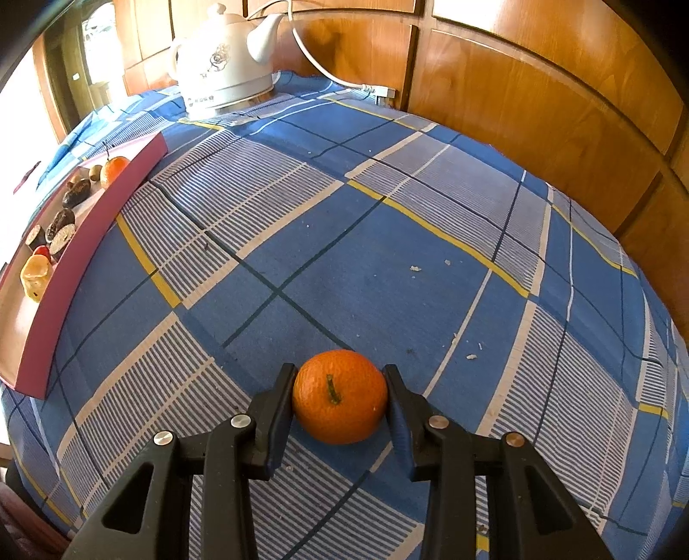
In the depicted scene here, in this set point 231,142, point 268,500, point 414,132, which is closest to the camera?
point 268,500

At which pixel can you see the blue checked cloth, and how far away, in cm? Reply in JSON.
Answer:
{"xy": [387, 241], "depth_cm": 17.0}

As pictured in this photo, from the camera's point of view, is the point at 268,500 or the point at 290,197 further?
the point at 290,197

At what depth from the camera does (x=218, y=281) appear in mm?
146

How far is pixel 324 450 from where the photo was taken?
106 millimetres

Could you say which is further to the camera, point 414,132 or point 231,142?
point 414,132

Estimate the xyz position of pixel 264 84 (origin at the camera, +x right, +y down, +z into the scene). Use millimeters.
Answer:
(-113, -328, 291)

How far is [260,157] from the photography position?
21.3cm

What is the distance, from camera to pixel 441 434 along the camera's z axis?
7.1cm

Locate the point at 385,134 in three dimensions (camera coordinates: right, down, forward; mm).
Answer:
(52, -185, 250)

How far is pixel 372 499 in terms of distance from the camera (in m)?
0.094

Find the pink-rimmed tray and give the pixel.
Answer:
(81, 241)

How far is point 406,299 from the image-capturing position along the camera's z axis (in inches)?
5.86

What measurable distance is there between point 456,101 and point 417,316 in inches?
13.28

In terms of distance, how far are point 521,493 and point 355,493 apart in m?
0.076

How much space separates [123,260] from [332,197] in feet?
0.553

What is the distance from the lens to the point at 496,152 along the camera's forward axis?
25.6 centimetres

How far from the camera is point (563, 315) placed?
0.147 meters

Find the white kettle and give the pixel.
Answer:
(223, 56)

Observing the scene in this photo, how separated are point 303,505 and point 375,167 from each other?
0.808 feet

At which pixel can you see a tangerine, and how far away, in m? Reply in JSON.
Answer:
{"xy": [340, 396], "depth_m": 0.090}
